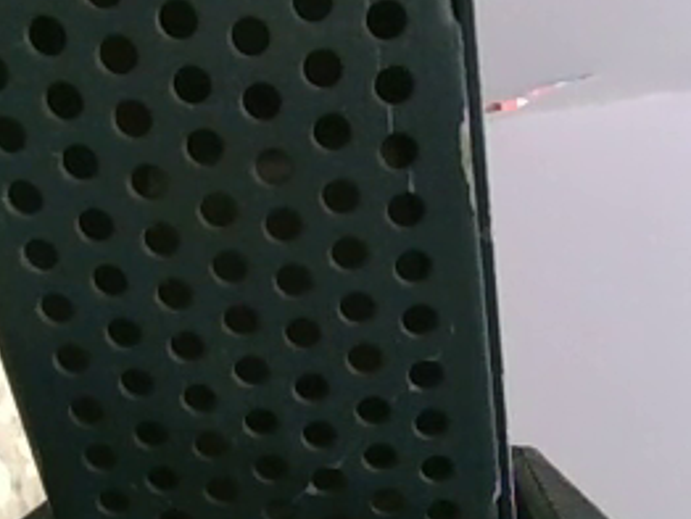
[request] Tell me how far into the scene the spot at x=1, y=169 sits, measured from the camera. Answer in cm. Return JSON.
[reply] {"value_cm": 8.3}
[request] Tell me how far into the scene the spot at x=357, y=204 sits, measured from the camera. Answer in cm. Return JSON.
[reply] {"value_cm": 8.4}
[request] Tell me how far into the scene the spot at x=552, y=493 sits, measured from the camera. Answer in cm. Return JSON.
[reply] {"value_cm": 11.6}
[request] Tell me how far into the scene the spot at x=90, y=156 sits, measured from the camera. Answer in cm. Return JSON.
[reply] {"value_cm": 8.4}
